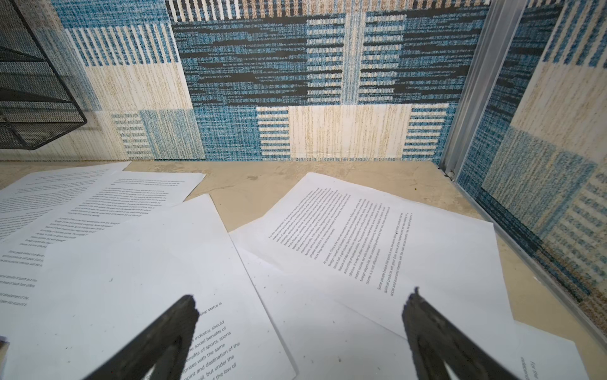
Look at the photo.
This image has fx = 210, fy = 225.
[request] what is distance of point (522, 42) to the camera
[m]
[reply] 0.338 meters
[request] What distance separates point (315, 117) from the camera (m)?
[reply] 0.467 meters
[request] depth of point (535, 25)
[m]
[reply] 0.320 meters
[request] camera to point (484, 192) distance pls
[m]
[reply] 0.408 meters
[request] In this picture, how far from the camera is point (101, 321) (m)?
[reply] 0.211 meters
[request] Can you estimate how far point (315, 117) is from point (535, 25) (m)?
[reply] 0.362 meters
